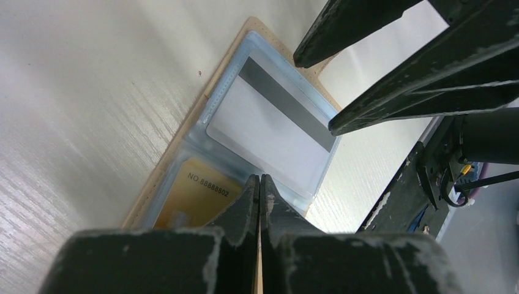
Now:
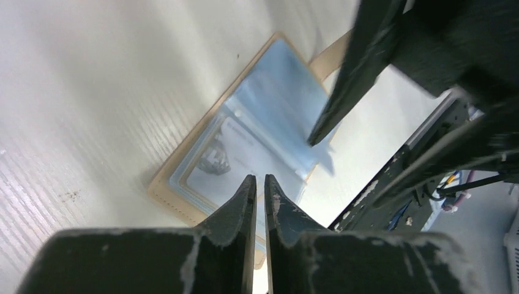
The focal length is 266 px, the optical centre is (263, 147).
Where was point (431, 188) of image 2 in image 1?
[448, 190]
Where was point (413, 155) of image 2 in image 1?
[428, 154]
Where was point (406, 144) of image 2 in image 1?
[420, 142]
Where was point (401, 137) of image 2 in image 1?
[414, 132]
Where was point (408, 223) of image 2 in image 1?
[425, 232]
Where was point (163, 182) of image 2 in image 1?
hidden
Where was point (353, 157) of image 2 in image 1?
[360, 169]
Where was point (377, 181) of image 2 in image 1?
[388, 191]
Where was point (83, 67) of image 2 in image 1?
out of view
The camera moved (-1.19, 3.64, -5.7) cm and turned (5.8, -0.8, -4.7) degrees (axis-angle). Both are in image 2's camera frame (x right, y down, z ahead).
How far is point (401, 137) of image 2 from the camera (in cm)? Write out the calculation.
Match in image 1: (414, 132)
Lens distortion: small
Corrected for the turn = (414, 132) rotated by (-5.8, 0.8, 4.7) degrees = (419, 172)
Shift in y = 172 - 137 = 35 px
Pixels from centre = 172 - 147 = 25 px
Depth = (focal length * move down - pixels from centre * move ahead) / shift = (266 * 3.64 - 25 * (-5.7)) / 35 = (968.24 - (-142.5)) / 35 = 1110.74 / 35 = 31.7 cm
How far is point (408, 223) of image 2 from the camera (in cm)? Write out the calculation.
Match in image 1: (425, 232)
Lens distortion: small
Corrected for the turn = (425, 232) rotated by (-5.8, 0.8, 4.7) degrees = (428, 278)
Shift in y = 278 - 223 = 55 px
Pixels from centre = 278 - 147 = 131 px
Depth = (focal length * move down - pixels from centre * move ahead) / shift = (266 * 3.64 - 131 * (-5.7)) / 55 = (968.24 - (-746.7)) / 55 = 1714.94 / 55 = 31.2 cm
